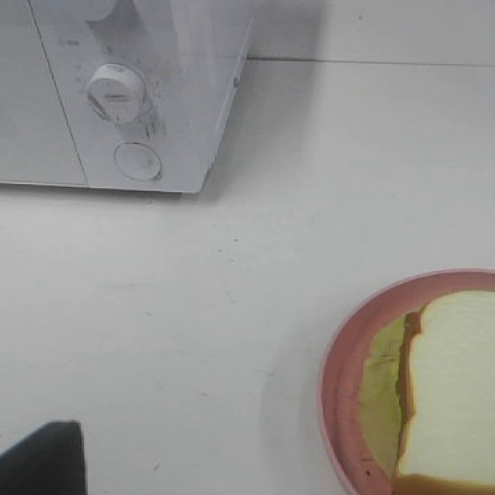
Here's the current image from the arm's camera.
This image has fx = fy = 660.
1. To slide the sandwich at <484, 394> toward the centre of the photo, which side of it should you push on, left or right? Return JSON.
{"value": "right"}
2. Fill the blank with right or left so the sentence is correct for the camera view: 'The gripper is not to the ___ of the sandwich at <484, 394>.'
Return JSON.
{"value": "right"}
